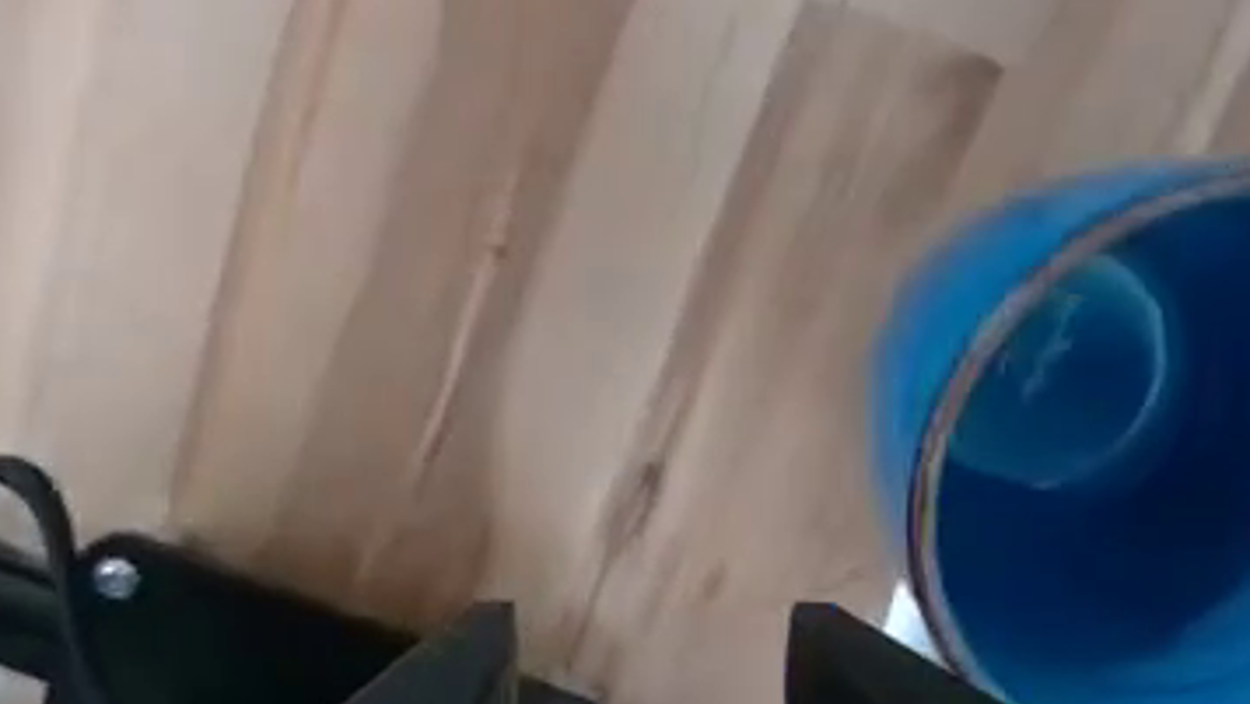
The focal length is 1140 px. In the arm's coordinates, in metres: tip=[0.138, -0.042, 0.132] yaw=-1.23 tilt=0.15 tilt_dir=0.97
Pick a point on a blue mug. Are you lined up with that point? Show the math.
Blue mug: pixel (1244, 390)
Spot straight below the gripper: (673, 396)
Offset right in the picture ≈ 0.111 m
Offset up in the picture ≈ 0.006 m
Picture right, in the arm's axes = (cos(yaw), sin(yaw)) = (cos(-1.23), sin(-1.23)) = (0.334, -0.942)
Picture up, in the arm's axes = (-sin(yaw), cos(yaw)) = (0.942, 0.334)
Move = offset right * picture right + offset up * picture up = 0.111 * (0.334, -0.942) + 0.006 * (0.942, 0.334) = (0.043, -0.103) m
Target = tip + move = (0.138, -0.042) + (0.043, -0.103) = (0.181, -0.145) m
Distance to move = sqrt(0.043^2 + (-0.103)^2) = 0.112 m
Lined up (within 0.02 m)? 0.112 >= 0.02, so no
